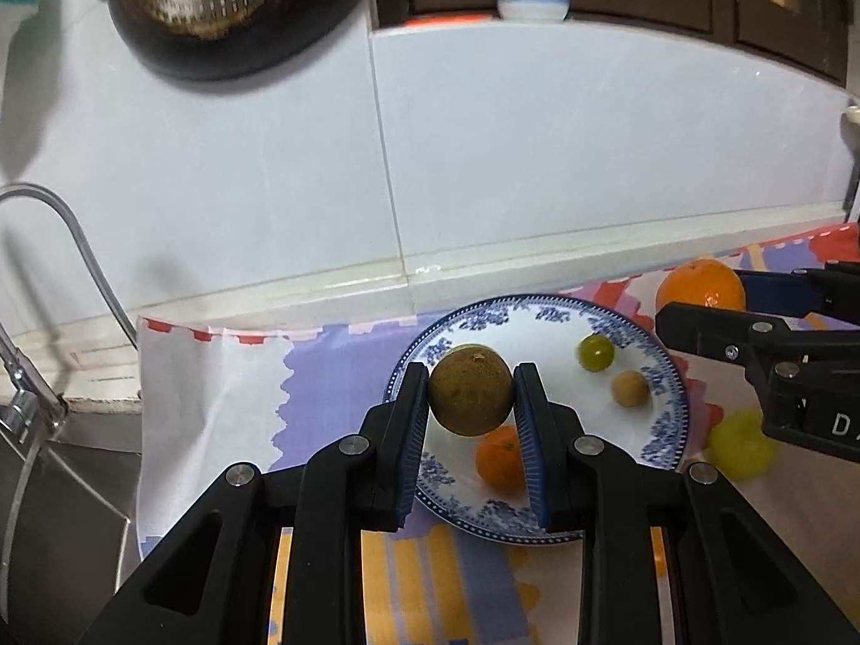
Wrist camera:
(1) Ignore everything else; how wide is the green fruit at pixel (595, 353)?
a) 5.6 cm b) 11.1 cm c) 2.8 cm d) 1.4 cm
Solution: c
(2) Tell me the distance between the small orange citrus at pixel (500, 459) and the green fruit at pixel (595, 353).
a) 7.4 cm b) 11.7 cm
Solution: b
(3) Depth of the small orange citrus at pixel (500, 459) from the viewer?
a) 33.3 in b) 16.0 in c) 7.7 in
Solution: c
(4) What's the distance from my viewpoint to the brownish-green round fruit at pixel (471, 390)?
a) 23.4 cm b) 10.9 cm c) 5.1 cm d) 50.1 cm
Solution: b
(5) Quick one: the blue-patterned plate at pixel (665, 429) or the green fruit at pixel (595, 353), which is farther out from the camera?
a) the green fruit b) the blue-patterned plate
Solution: a
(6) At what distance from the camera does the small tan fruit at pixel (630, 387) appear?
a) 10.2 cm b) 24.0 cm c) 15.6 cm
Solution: b
